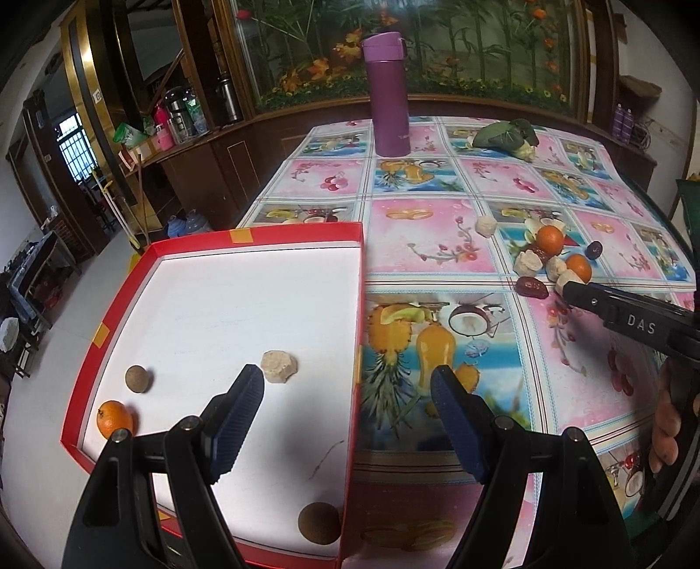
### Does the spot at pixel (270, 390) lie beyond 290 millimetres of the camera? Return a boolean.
False

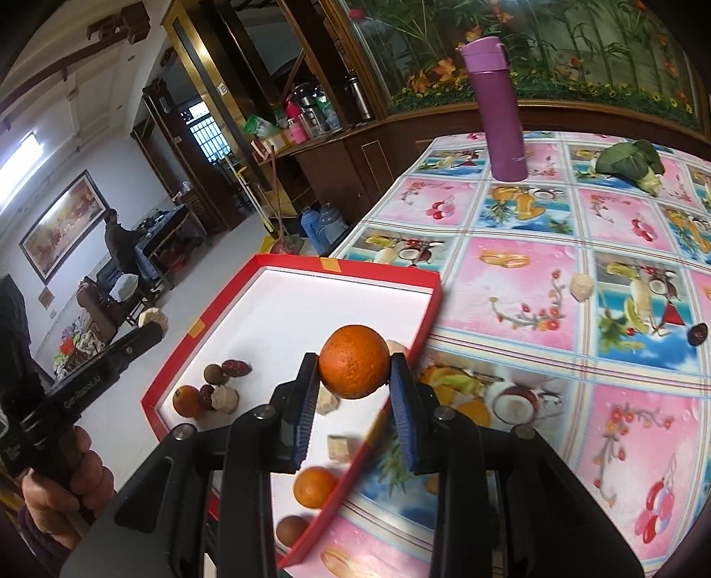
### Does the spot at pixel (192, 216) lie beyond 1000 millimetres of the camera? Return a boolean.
True

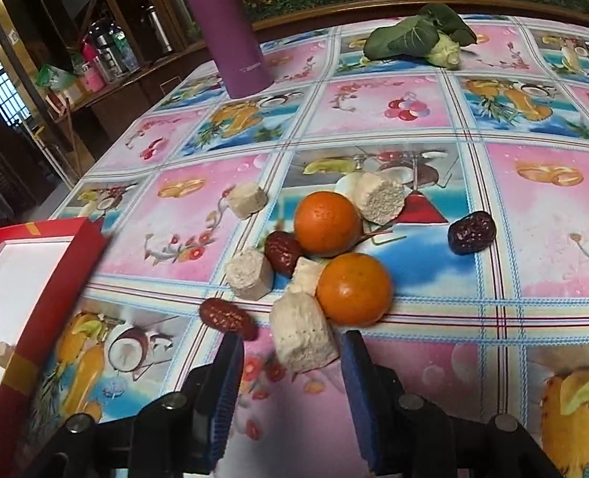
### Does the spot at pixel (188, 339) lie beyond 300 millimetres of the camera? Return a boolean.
False

